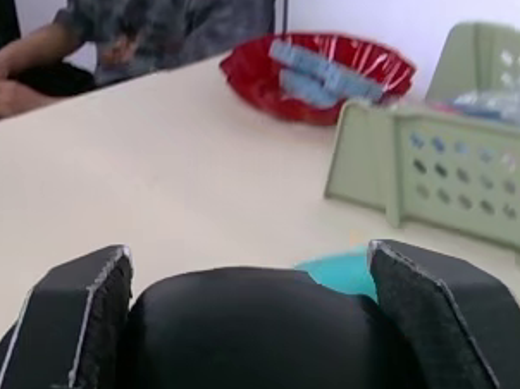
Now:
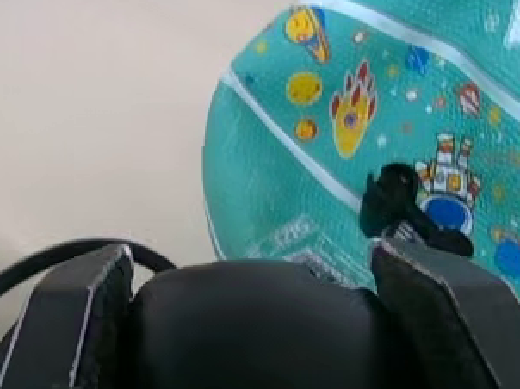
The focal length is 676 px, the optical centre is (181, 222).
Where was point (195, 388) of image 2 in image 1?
on the gripper
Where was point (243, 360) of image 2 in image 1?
on the gripper
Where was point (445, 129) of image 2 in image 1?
hidden
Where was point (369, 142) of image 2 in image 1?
out of view
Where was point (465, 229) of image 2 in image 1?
out of view
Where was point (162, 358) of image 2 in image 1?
on the gripper
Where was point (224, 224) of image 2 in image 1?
out of view
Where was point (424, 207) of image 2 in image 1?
out of view
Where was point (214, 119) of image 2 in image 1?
hidden
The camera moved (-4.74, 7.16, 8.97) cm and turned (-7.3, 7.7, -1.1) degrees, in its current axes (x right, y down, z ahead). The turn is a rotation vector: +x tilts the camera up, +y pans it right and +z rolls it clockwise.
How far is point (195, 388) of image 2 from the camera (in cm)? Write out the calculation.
Same point in image 1: it moves with the camera, so can't triangulate
Estimated depth: about 7.2 cm
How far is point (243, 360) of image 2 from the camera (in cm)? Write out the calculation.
Same point in image 1: it moves with the camera, so can't triangulate
Estimated depth: about 7.4 cm
